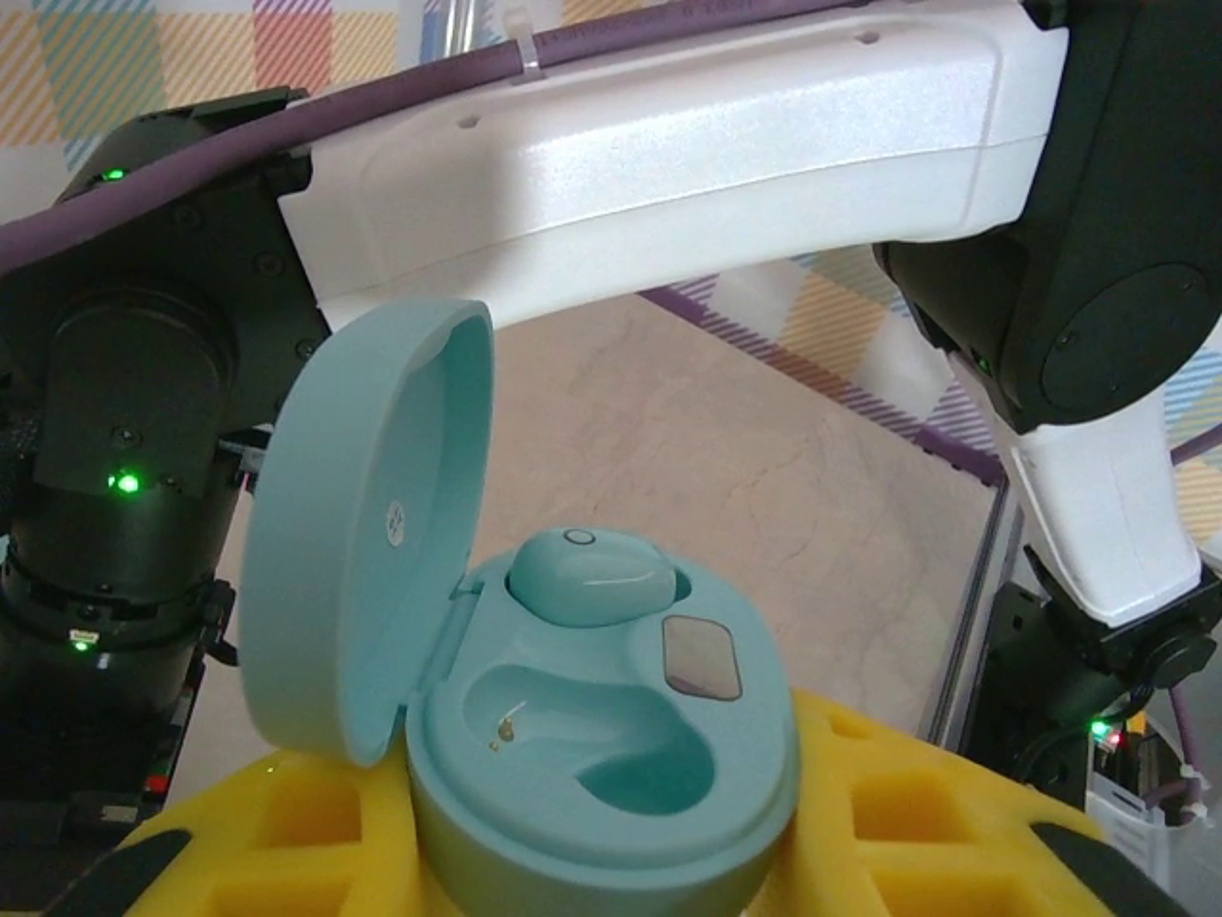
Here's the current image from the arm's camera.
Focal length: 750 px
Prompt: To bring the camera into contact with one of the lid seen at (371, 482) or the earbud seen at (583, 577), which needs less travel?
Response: the lid

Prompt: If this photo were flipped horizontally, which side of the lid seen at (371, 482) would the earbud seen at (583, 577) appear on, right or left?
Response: left

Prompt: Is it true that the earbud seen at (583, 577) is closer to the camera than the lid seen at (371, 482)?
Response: no

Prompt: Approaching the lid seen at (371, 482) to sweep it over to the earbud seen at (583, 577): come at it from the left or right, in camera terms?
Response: left

